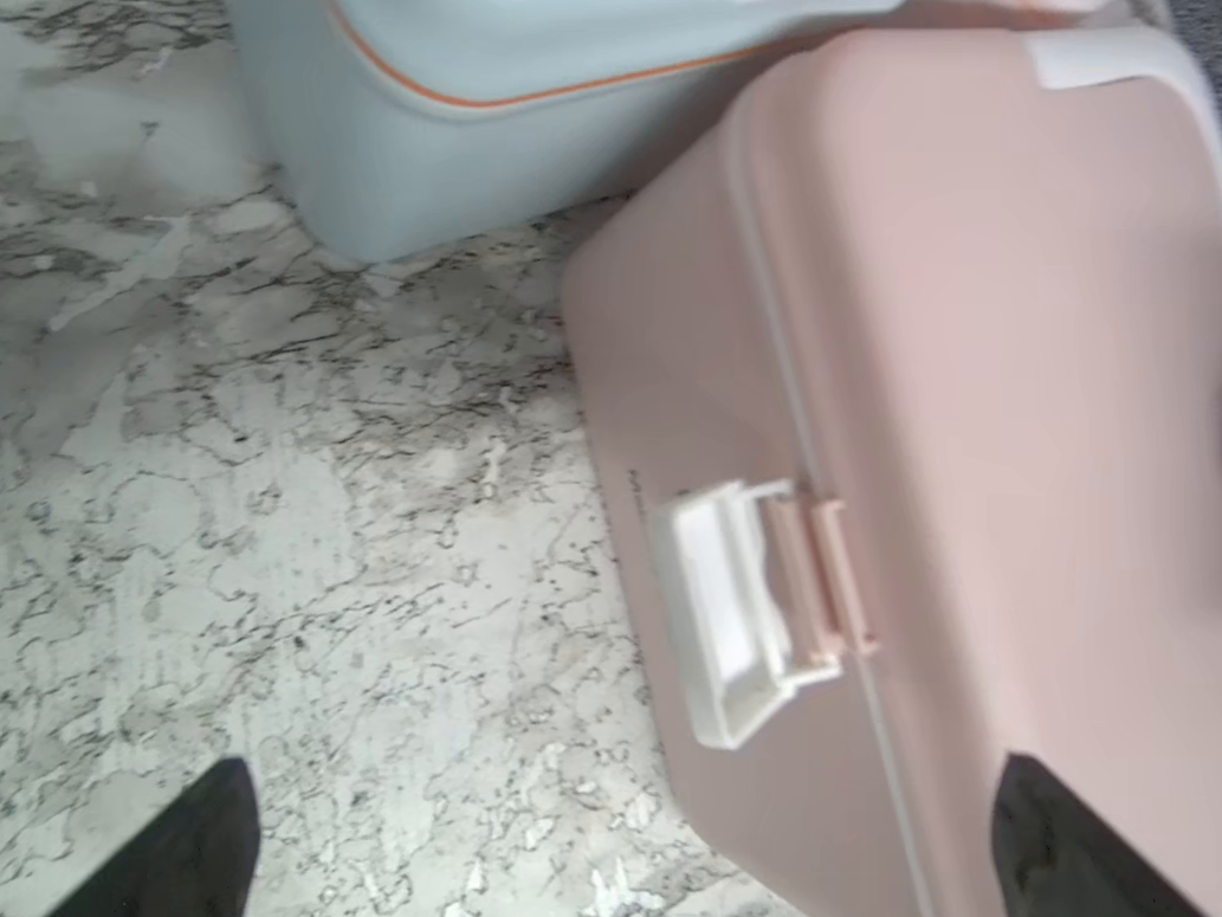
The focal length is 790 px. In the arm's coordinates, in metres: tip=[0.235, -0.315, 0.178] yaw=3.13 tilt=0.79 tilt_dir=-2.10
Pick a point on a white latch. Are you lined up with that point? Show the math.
White latch: at (737, 531)
Spot straight below the gripper: (363, 626)
Gap right in the image ≈ 0.053 m
Gap up in the image ≈ 0.028 m
Image right, in the arm's axes = (cos(yaw), sin(yaw)) = (cos(3.13), sin(3.13)) = (-1.000, 0.012)
Image up, in the arm's axes = (-sin(yaw), cos(yaw)) = (-0.012, -1.000)
Move = gap right × image right + gap up × image up = 0.053 × (-1.000, 0.012) + 0.028 × (-0.012, -1.000) = (-0.053, -0.027) m
Goal = tip + move = (0.235, -0.315) + (-0.053, -0.027) = (0.182, -0.342) m
Length of the move = √((-0.053)² + (-0.027)²) = 0.059 m
Lined up (within 0.02 m)? 0.059 ≥ 0.02, so no
